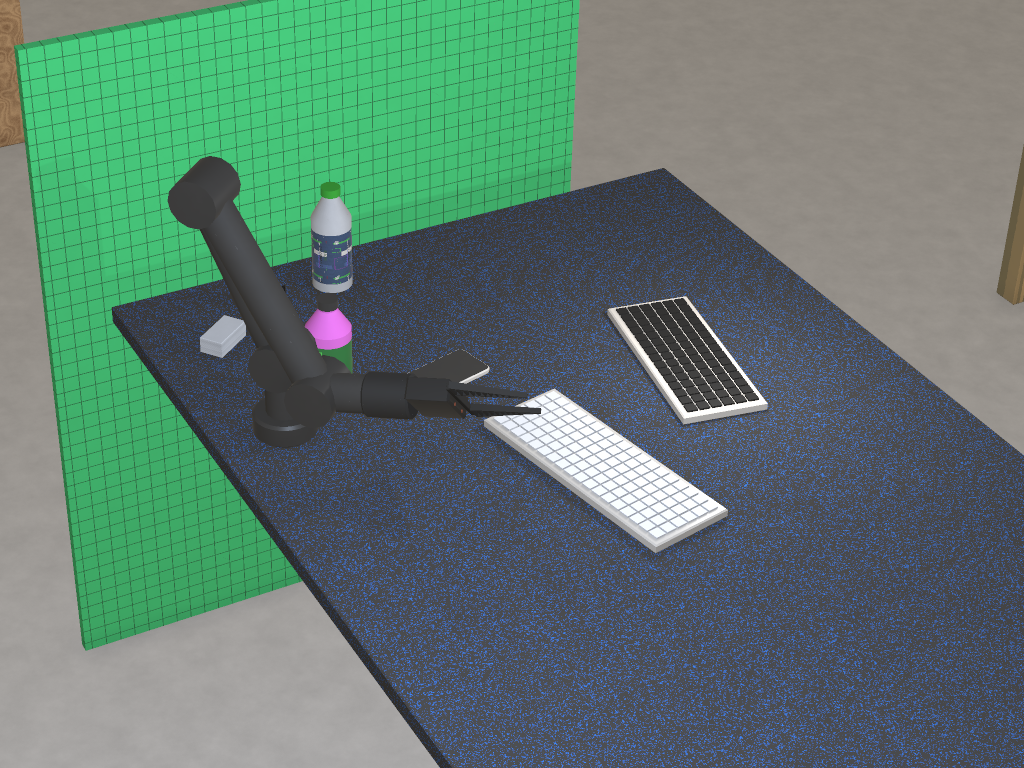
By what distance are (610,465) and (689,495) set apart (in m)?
0.122

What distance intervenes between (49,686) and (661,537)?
157.0 centimetres

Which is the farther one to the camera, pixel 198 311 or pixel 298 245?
pixel 298 245

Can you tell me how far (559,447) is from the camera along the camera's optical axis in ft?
9.594

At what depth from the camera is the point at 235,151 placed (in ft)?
11.715

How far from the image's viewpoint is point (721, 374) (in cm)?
308.5

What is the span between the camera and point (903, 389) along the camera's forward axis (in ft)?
10.158

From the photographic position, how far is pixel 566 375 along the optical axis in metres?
3.102

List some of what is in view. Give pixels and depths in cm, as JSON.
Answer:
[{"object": "keyboard", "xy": [686, 360], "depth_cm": 311.2}]

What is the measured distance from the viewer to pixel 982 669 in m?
2.596

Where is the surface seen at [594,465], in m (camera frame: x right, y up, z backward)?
(0.113, -0.111, -2.896)

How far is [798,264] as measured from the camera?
17.089 ft

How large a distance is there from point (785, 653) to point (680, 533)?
24.6cm

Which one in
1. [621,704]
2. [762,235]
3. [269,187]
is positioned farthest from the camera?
[762,235]

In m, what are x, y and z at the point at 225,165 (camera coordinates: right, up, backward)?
(-0.378, 0.288, -2.796)

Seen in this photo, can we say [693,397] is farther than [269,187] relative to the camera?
No

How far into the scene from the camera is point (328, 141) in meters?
3.654

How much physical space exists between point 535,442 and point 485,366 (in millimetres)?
211
